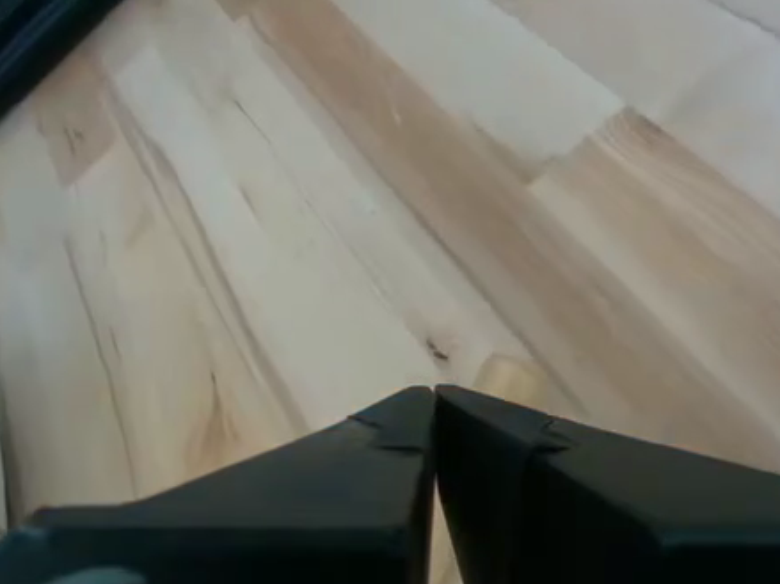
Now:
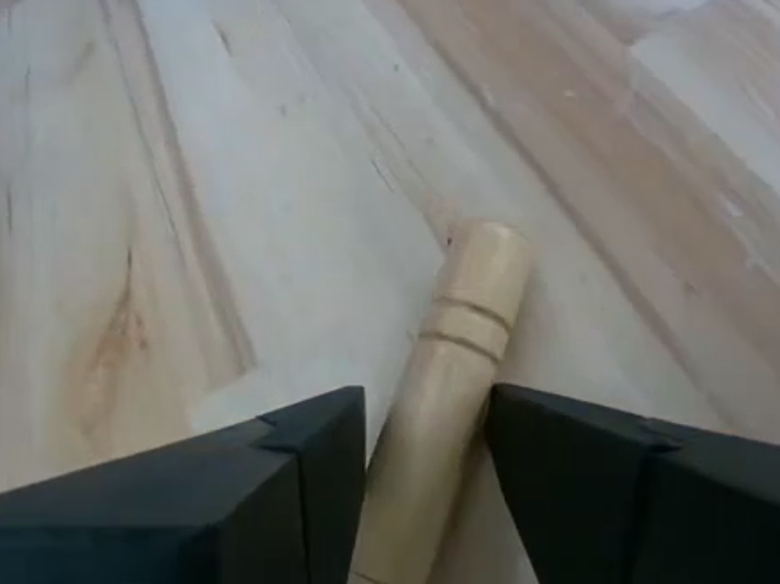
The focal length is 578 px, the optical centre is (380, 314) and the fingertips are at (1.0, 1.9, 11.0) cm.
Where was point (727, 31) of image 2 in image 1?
[590, 171]
